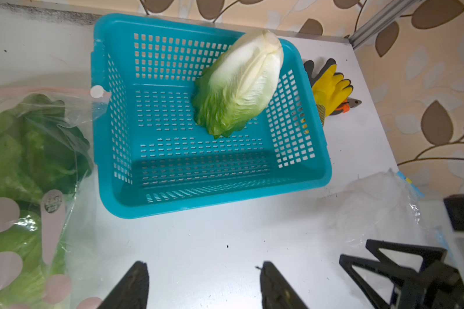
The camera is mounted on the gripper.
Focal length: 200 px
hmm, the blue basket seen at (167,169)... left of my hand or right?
Easy: left.

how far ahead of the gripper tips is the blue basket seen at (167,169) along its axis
The blue basket seen at (167,169): 23.9 centimeters.

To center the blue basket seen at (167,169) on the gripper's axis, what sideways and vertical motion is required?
Go 6.6 centimeters left and 8.1 centimeters down.

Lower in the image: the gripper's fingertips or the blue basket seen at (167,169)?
In the image, the gripper's fingertips appear lower than the blue basket seen at (167,169).

